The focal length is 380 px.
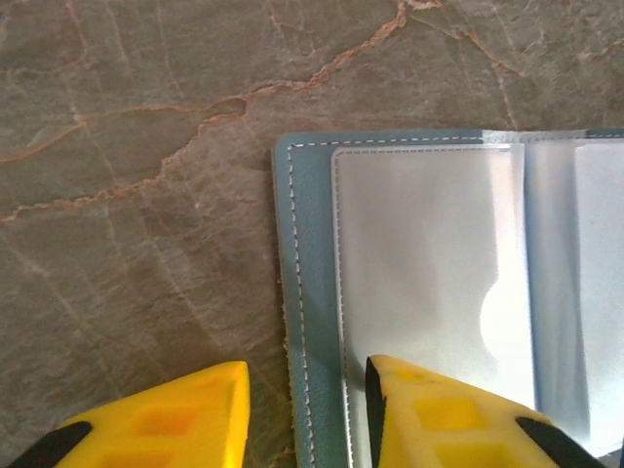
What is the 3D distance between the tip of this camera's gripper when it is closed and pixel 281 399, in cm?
1.1

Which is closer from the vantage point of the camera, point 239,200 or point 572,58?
point 239,200

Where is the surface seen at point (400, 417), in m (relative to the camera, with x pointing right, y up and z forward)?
(0.015, -0.030, 0.063)

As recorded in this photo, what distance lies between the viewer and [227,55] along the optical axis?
0.093 metres

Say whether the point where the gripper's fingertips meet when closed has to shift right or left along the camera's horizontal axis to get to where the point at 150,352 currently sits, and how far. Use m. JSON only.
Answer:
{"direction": "left", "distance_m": 0.037}

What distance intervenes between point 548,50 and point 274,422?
138 millimetres

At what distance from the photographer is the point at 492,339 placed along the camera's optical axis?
105 mm

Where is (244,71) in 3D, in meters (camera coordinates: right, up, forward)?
(-0.015, 0.040, 0.094)

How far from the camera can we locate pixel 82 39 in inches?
3.30

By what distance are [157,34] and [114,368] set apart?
77 millimetres

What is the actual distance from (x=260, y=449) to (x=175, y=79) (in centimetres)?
9.2

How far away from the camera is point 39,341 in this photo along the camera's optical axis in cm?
8.2

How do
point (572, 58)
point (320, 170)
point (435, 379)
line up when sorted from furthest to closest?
point (572, 58)
point (320, 170)
point (435, 379)

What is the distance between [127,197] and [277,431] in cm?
6.8

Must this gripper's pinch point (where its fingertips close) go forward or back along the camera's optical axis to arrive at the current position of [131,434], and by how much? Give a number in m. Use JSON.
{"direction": "back", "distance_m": 0.033}

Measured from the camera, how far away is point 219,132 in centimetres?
9.2

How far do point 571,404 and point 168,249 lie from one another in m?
0.122

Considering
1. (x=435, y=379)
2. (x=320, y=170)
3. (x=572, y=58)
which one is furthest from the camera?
(x=572, y=58)

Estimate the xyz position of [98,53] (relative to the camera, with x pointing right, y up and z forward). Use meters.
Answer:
(-0.047, 0.041, 0.085)

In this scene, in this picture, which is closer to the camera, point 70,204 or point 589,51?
point 70,204

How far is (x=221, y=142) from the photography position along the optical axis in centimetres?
9.2

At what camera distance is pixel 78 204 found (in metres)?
0.084

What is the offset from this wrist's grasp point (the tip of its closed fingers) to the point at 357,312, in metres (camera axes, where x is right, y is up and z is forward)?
(0.011, 0.015, 0.003)

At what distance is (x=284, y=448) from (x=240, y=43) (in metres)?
0.102

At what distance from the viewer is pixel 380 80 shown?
104 mm

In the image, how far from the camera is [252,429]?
0.299 feet
